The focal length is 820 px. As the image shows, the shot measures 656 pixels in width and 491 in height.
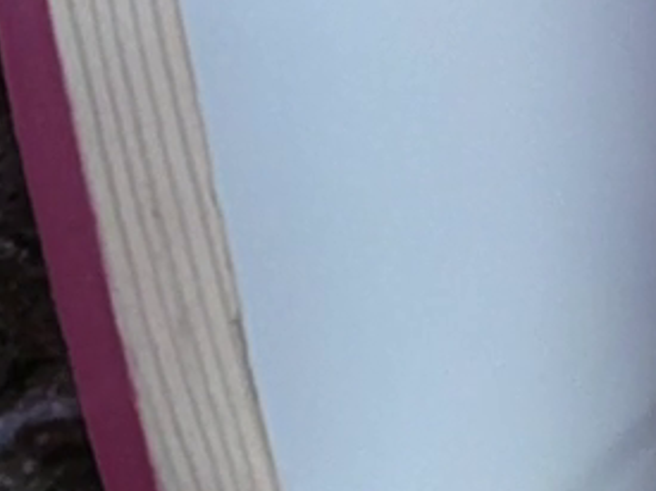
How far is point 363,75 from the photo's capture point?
118 millimetres

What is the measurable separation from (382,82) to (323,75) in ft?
0.037

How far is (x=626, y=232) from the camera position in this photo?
0.526 ft

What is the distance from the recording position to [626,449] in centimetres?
16.3

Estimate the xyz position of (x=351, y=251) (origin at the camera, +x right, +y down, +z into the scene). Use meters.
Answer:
(0.003, 0.001, 0.117)

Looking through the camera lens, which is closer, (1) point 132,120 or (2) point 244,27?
(1) point 132,120

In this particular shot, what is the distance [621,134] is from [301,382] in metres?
0.089

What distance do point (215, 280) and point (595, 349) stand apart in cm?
9.4

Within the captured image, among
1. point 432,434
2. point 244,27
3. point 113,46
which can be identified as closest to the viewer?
point 113,46

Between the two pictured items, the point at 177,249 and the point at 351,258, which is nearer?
the point at 177,249

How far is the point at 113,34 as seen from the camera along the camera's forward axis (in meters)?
0.081

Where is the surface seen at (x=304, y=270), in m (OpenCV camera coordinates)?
(-0.003, 0.003, 0.112)

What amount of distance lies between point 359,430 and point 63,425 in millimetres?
44

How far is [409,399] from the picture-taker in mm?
123

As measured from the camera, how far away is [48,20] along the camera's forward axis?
0.078 meters

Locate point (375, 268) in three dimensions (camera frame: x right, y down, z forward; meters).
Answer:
(0.007, 0.003, 0.120)

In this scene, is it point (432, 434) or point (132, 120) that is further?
point (432, 434)

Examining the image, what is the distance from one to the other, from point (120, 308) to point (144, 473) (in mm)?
18

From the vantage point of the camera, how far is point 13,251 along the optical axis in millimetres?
89

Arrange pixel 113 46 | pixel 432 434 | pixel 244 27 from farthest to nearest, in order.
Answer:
pixel 432 434, pixel 244 27, pixel 113 46

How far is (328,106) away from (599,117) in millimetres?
68

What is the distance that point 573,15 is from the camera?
0.150m

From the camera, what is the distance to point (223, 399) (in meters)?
0.087
